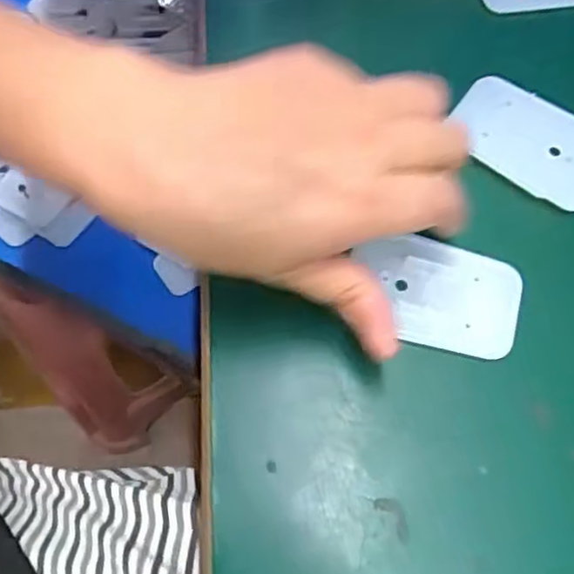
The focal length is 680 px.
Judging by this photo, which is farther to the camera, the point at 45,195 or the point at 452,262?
the point at 45,195

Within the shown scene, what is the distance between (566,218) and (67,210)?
429 mm

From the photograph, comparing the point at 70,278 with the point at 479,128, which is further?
the point at 70,278

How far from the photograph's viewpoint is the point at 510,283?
0.276m

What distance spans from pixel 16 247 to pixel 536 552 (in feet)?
1.623

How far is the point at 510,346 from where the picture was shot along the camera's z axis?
0.267m

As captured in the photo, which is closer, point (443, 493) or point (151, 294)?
point (443, 493)

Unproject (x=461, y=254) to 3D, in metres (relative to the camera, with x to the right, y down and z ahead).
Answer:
(0.071, -0.013, 0.278)

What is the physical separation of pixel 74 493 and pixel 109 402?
1.714 ft

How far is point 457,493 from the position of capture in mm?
245

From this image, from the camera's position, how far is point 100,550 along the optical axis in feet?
1.078

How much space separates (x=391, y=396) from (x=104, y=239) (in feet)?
1.293

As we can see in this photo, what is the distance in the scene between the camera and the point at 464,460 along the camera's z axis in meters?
0.250

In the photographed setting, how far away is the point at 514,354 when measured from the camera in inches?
10.46

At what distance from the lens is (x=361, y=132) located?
216 mm

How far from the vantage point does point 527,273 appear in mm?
279

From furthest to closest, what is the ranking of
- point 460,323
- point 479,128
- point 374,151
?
point 479,128 > point 460,323 > point 374,151

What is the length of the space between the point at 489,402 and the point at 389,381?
38mm

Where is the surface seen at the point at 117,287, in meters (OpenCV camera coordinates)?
(-0.147, 0.000, 0.589)

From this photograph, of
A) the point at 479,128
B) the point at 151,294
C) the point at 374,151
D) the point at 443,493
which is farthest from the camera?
the point at 151,294

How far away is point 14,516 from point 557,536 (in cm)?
27.4

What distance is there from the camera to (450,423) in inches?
10.00

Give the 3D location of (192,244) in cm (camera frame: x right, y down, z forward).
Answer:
(-3.0, -1.4, 21.7)
